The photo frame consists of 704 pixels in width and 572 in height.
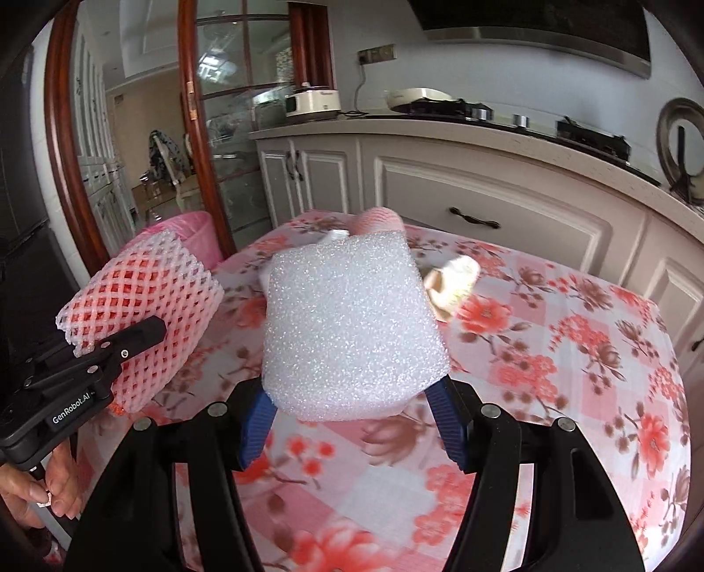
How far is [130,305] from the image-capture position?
134 mm

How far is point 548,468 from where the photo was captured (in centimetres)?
4.8

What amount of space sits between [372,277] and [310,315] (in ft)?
0.087

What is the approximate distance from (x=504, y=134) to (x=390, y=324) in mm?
493

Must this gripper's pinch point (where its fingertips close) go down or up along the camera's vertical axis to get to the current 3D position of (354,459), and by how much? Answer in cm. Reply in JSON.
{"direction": "down", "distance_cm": 9.8}

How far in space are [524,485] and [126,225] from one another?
3336 mm

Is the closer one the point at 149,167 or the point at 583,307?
the point at 583,307

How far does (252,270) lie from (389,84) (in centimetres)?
123.0

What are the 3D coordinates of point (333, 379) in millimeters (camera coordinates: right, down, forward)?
(-6, 28, 81)

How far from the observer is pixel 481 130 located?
41.3cm

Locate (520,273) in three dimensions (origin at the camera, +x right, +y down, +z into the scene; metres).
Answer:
(0.258, -0.026, 0.366)

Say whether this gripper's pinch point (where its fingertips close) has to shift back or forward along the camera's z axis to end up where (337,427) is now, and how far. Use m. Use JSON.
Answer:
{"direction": "forward", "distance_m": 0.082}

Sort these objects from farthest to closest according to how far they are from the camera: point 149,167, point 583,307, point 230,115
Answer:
point 149,167 → point 230,115 → point 583,307

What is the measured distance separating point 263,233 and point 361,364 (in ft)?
5.639

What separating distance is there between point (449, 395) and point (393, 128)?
0.645m

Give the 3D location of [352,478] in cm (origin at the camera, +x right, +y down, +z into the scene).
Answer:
(-0.2, 14.6, 17.4)

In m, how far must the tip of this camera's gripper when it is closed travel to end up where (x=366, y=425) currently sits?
0.113

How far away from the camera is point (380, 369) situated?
0.081m

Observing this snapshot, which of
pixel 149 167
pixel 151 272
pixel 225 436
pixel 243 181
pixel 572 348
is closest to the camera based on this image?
pixel 225 436

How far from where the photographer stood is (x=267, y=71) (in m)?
1.129

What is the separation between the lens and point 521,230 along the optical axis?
1.578 feet

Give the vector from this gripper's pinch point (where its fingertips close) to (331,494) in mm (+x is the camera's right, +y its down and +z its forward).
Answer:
(-19, 119, 34)

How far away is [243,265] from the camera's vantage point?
1.446ft

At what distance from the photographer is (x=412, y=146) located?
0.580m

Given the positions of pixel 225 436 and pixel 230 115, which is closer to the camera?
pixel 225 436

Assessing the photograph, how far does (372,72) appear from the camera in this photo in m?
1.080

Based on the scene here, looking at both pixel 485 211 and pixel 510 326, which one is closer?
pixel 510 326
